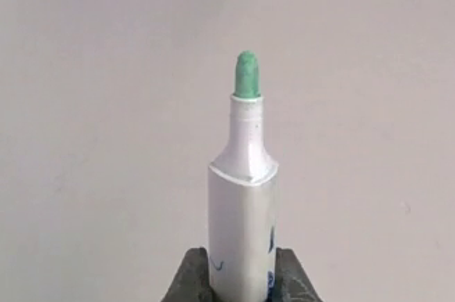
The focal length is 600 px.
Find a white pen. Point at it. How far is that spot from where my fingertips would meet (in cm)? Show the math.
Where the fingertips would meet: pixel (246, 262), depth ≈ 14.9 cm
White pen: pixel (243, 171), depth ≈ 10.1 cm
Forward = object depth − fingertip depth = 10.1 − 14.9 = -4.8 cm
Right of the fingertips ≈ 0.0 cm
Down from the fingertips ≈ -2.1 cm
Total distance = √(forward² + right² + down²) = √((-4.8)² + 0.0² + (-2.1)²) = 5.2 cm
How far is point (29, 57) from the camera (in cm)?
40.1
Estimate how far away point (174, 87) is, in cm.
38.6
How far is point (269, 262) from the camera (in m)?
0.111
